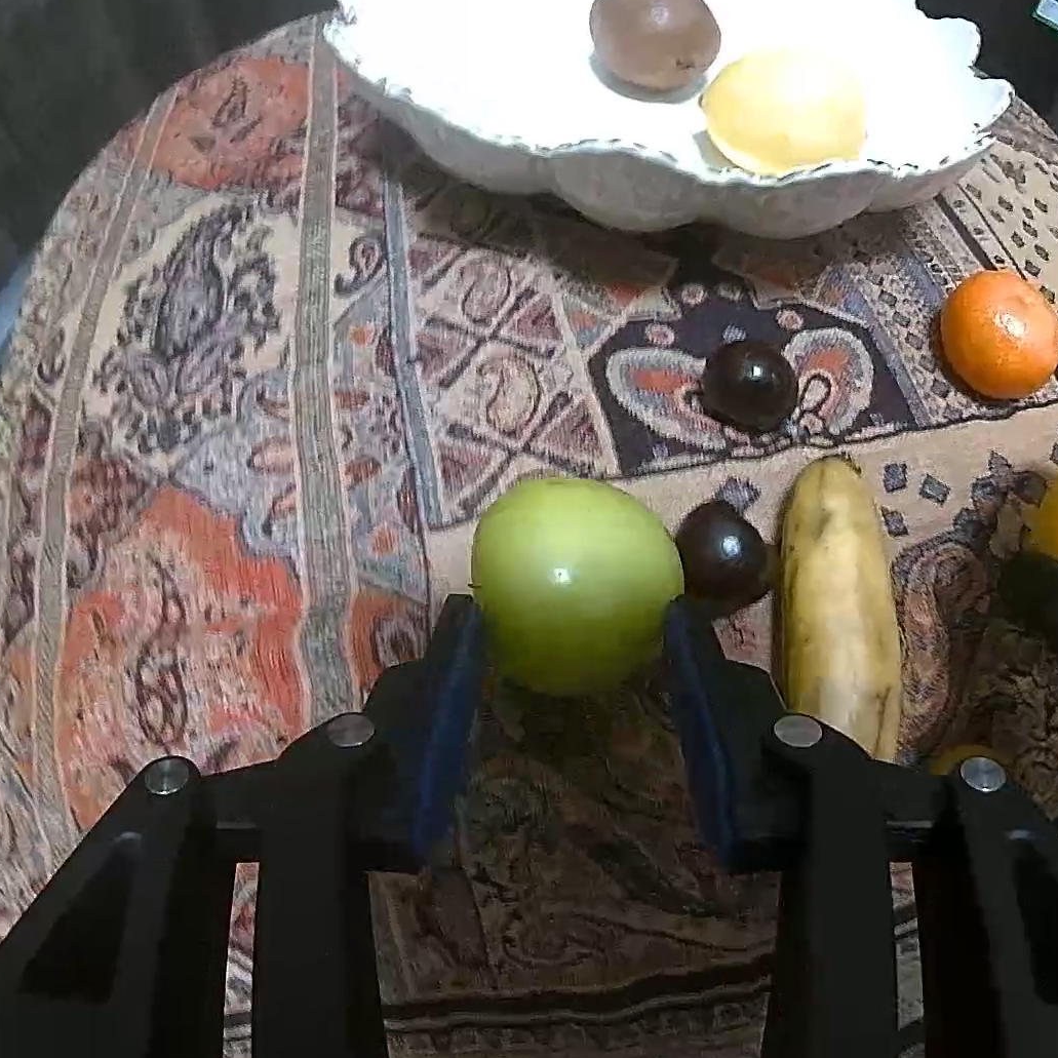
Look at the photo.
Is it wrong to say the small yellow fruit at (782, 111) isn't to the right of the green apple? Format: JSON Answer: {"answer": "yes"}
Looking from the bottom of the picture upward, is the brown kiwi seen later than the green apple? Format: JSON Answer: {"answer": "yes"}
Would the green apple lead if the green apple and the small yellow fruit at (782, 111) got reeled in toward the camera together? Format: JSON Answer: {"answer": "yes"}
